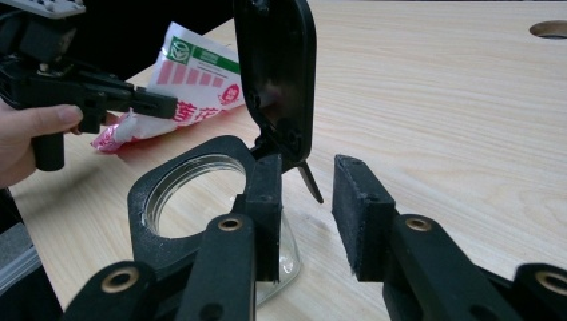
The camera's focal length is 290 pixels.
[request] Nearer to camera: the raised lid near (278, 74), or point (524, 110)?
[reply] raised lid near (278, 74)
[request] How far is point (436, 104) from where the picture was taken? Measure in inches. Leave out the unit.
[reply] 11.1
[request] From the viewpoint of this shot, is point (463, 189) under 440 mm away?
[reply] Yes.
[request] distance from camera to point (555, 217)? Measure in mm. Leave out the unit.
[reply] 181
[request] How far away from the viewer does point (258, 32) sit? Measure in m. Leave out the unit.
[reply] 0.130
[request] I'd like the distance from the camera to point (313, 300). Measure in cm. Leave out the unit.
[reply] 17.8
